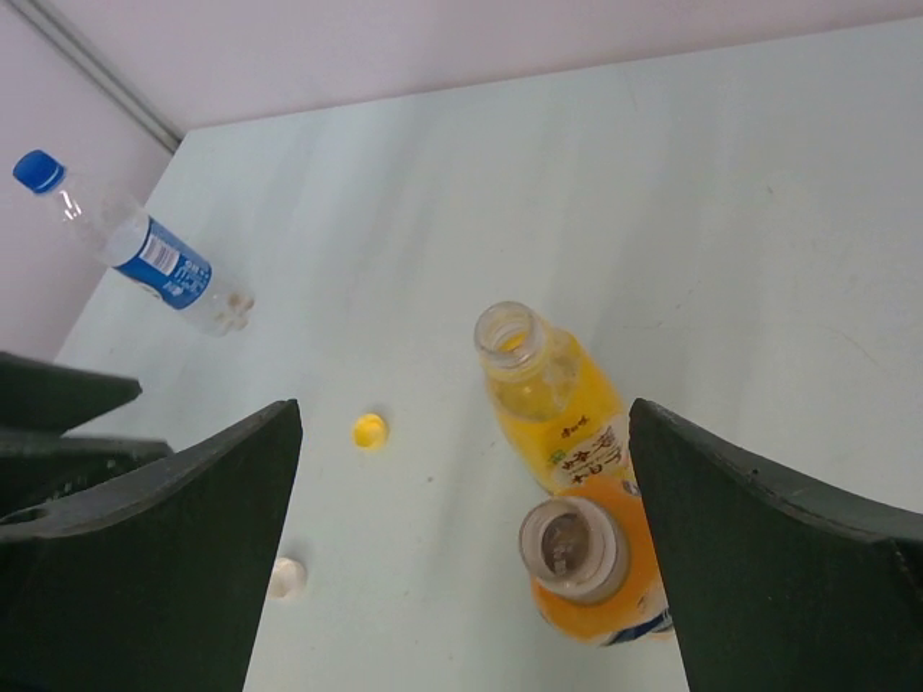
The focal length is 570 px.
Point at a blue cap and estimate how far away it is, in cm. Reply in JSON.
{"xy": [36, 169], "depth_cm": 43.1}
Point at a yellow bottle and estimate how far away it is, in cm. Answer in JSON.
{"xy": [584, 539], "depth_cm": 19.3}
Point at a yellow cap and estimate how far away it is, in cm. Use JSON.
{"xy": [369, 431], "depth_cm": 47.8}
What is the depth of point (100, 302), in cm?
74.2
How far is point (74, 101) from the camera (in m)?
0.772
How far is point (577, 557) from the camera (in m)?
0.192
